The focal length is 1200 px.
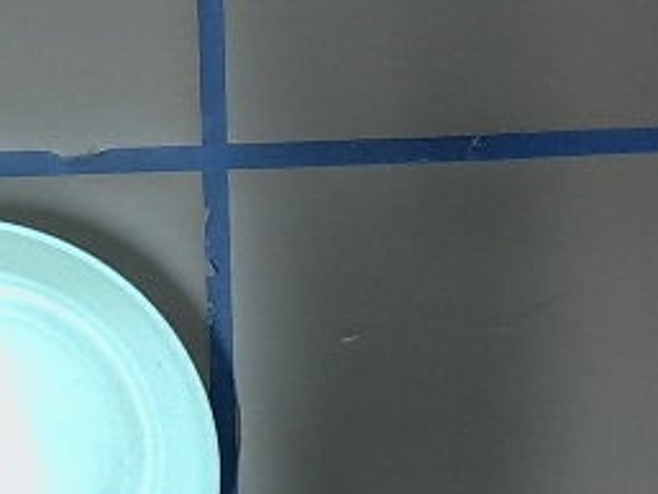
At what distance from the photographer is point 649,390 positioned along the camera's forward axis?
478 millimetres

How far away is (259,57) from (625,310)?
0.563 feet

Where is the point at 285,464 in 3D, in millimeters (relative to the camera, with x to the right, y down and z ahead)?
(-17, 87, 475)

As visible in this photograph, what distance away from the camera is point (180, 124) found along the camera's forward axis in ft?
1.491

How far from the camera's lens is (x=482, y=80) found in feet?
1.503

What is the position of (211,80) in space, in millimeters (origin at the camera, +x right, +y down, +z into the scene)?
(-45, -62, 453)

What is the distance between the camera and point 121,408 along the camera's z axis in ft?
1.513

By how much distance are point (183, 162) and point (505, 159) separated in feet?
0.402

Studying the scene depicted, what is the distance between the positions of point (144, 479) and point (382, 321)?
11.2cm

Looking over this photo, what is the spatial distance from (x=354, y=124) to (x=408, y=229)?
0.045m

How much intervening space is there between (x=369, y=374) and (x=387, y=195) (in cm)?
7.1

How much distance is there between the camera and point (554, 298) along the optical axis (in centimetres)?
47.1

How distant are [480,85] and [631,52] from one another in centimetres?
5.7

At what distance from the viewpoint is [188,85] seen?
0.453 metres

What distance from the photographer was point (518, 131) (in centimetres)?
46.2

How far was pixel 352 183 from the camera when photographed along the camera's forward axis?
461 millimetres

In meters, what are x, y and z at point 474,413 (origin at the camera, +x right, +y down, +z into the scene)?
(0.057, 0.066, 0.476)

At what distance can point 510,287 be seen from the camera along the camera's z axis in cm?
47.0
